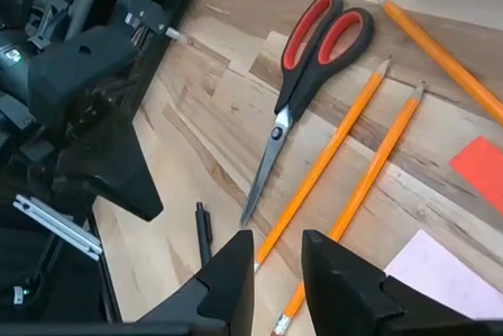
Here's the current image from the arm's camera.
fingertips to the red-handled scissors along approach axis: 20 cm
the red-handled scissors left/right of gripper: right
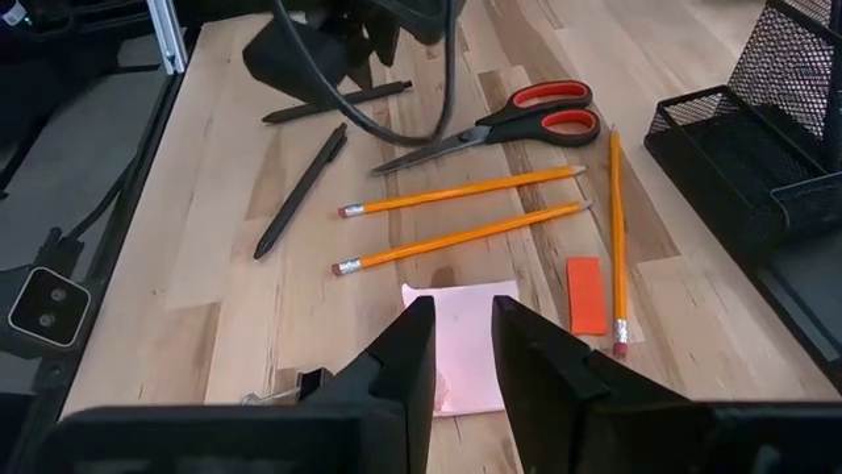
fingertips to the yellow-orange pencil near (x=351, y=265) along approach axis: 17 cm
the orange eraser near (x=588, y=316) left/right of gripper: right
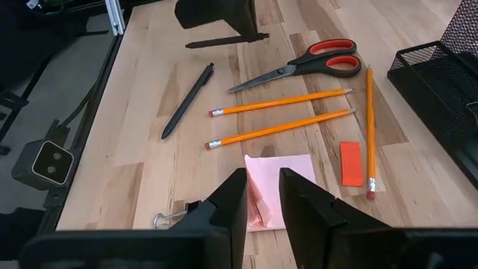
fingertips to the orange eraser near (x=351, y=157) along approach axis: 14 cm
the orange eraser near (x=351, y=157) left/right of gripper: right
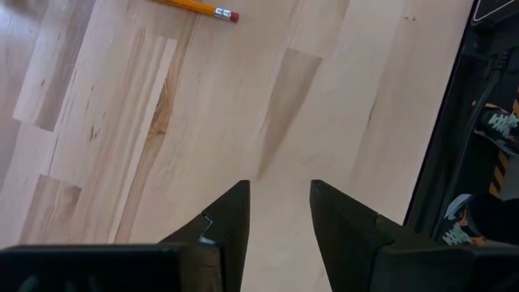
fingertips to the pencil along approach axis: 15 cm
the pencil left/right of gripper: left
